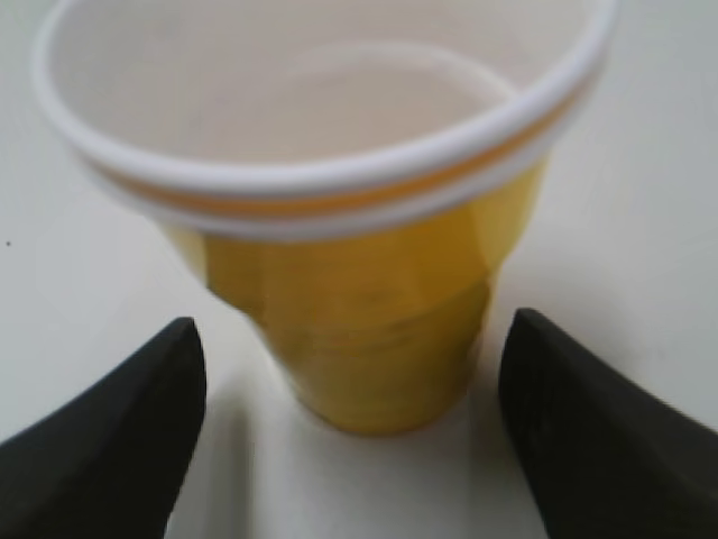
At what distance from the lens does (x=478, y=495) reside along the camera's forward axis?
4.62 inches

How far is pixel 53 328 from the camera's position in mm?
157

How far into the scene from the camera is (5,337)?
6.18 inches

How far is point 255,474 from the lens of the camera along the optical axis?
0.414 ft

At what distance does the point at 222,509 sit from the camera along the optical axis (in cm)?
12.2

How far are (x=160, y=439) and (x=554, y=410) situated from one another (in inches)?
2.71

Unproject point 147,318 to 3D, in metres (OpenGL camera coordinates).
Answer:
(-0.060, -0.019, -0.155)

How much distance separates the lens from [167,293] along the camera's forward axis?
15.9 centimetres

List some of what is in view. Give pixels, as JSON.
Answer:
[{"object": "cup", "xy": [348, 225]}]

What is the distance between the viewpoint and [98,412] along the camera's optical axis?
82mm

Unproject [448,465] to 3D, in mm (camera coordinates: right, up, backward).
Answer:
(19, -48, -122)

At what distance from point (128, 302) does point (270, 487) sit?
70mm

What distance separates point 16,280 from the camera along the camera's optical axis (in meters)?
0.169

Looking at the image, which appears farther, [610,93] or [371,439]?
[610,93]

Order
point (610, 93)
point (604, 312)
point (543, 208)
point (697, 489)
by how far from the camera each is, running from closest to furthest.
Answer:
point (697, 489), point (604, 312), point (543, 208), point (610, 93)

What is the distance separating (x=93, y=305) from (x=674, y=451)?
14.7 cm

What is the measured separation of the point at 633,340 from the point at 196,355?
0.337ft

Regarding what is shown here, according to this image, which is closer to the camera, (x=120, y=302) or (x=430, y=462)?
(x=430, y=462)
